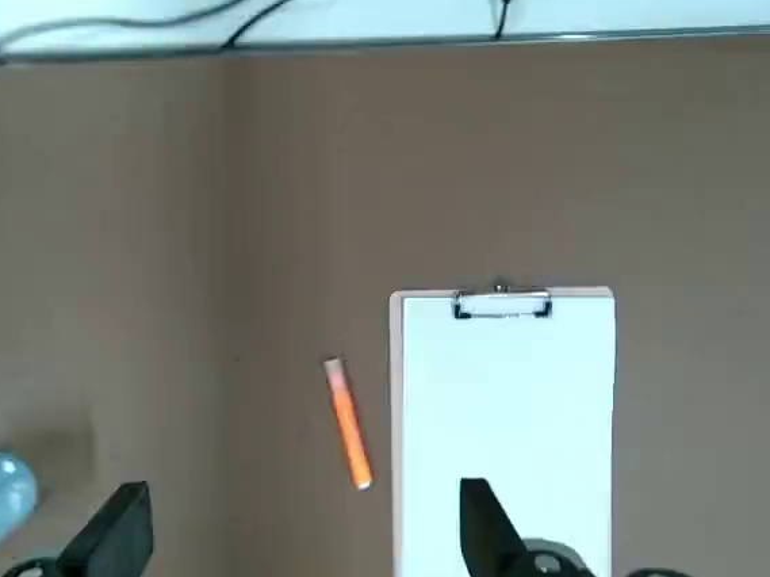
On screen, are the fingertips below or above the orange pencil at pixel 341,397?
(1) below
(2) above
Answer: 1
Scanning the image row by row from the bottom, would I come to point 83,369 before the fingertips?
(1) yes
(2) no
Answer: 2
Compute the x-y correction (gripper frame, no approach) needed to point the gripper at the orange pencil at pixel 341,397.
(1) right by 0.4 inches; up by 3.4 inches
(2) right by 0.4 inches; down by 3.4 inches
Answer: 2
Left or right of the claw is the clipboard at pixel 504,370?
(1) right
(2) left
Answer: 1
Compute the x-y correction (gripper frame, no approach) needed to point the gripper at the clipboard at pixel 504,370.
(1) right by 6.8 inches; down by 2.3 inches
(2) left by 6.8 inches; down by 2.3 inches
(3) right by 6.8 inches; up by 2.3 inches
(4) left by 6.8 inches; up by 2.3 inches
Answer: 1
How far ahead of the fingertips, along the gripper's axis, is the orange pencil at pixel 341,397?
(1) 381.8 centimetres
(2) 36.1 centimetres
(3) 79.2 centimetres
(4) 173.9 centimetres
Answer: 2
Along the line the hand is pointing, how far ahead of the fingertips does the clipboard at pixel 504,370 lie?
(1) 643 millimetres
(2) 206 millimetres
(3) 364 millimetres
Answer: 3
